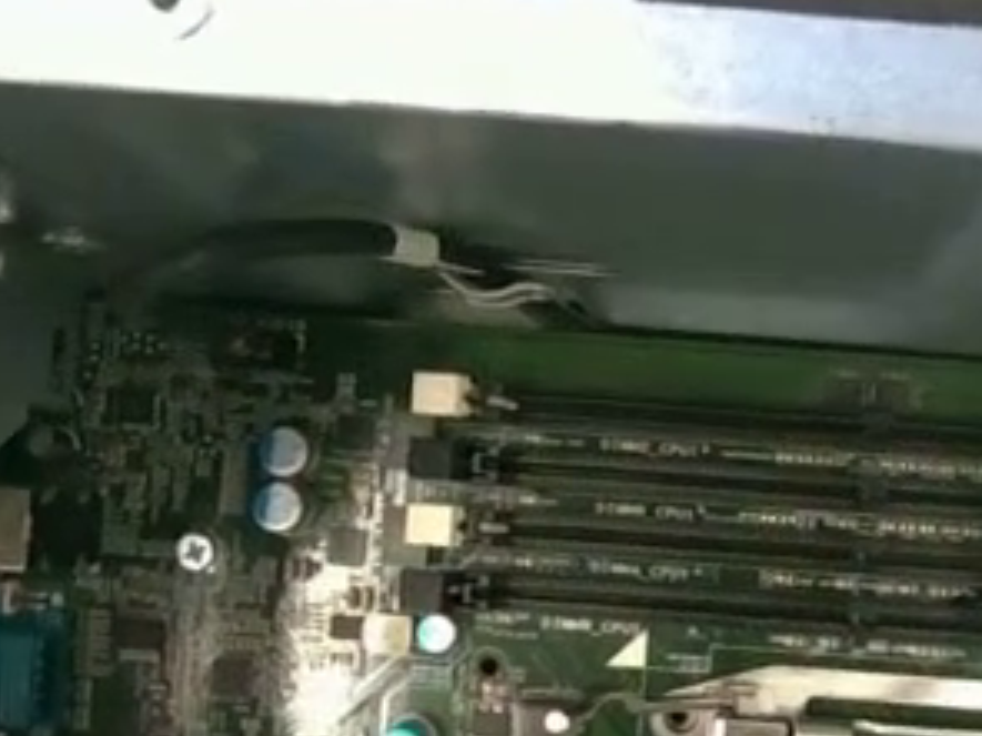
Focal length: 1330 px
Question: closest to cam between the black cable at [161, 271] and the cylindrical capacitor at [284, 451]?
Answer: the black cable

